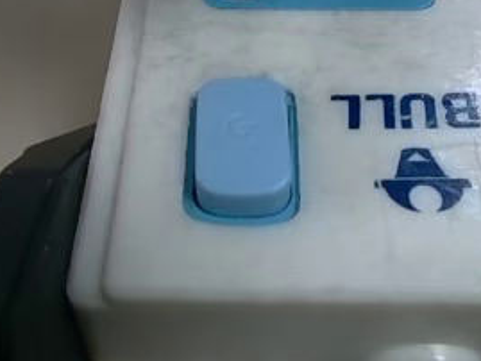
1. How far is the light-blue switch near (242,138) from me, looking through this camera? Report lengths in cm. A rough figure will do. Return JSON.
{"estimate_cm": 8}
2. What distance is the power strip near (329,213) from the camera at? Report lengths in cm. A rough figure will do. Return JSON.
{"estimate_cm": 8}
